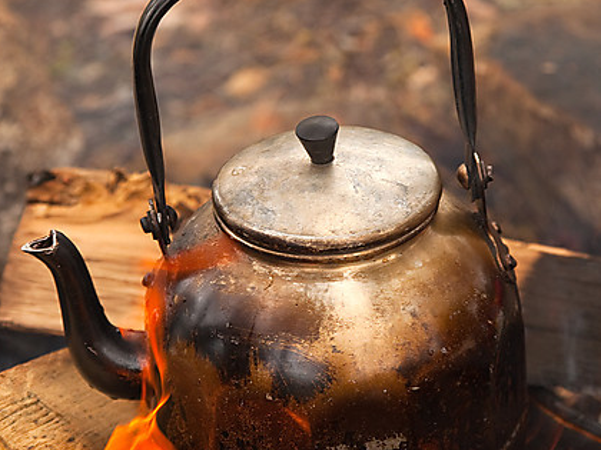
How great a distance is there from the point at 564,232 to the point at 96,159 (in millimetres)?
2131

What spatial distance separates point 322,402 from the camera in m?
1.74

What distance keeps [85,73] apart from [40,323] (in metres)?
2.91

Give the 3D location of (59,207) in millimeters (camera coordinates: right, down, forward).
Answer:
(-701, -49, 2864)

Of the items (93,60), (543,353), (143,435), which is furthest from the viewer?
(93,60)

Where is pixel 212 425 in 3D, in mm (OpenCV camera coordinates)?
(-167, 381, 1846)

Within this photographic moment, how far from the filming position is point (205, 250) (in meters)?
1.91

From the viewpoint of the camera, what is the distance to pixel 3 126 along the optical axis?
3579mm

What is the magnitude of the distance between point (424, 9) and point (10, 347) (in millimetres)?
2958

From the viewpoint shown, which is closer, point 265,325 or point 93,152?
point 265,325

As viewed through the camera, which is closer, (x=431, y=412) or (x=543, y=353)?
(x=431, y=412)

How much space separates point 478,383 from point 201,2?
444cm

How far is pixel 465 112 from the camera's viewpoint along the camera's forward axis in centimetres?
191

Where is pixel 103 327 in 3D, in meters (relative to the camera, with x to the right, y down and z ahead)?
(-0.41, 0.22, 2.04)

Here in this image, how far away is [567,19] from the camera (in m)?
4.30

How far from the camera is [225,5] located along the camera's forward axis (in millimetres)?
5797

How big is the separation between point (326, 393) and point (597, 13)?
319 cm

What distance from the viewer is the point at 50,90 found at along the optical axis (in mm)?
3929

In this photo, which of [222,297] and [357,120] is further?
[357,120]

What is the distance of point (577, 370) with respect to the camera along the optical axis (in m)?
2.54

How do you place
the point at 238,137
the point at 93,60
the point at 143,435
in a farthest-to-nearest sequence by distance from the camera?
the point at 93,60 > the point at 238,137 > the point at 143,435

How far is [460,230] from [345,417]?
1.47ft

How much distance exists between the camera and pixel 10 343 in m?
2.95
